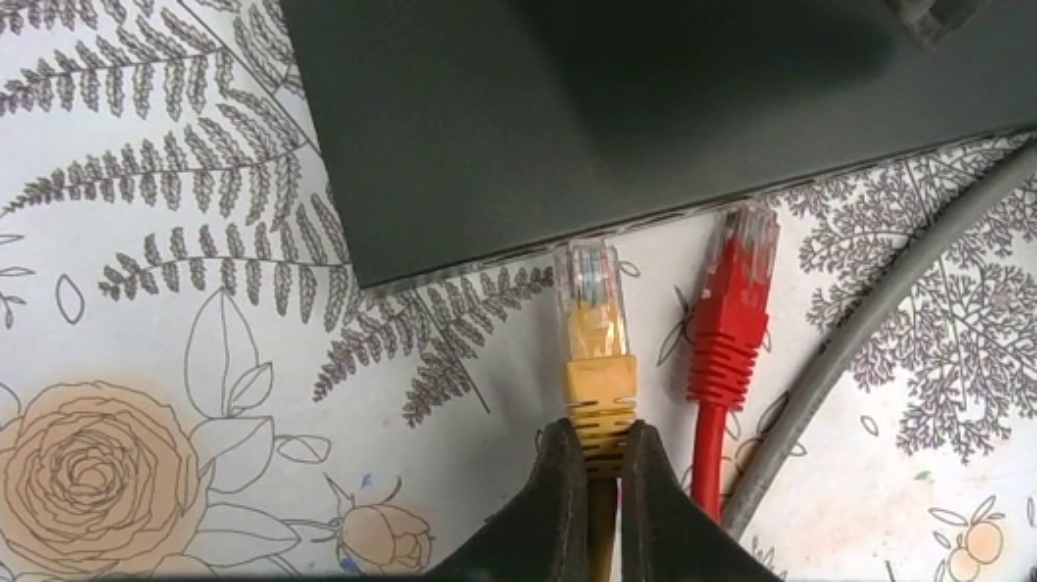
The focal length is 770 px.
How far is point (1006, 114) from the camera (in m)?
0.154
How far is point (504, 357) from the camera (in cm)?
16.2
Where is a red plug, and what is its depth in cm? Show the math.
Pixel: (730, 316)
Edges: (695, 351), (754, 366)
Size in the image = √((754 − 695)² + (366 − 351)²) = 61 px
True size ≈ 1.3 cm
Depth = focal length × true size ÷ size in the image = 770 × 1.3 ÷ 61 = 16.4 cm
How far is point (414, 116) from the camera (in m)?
0.139
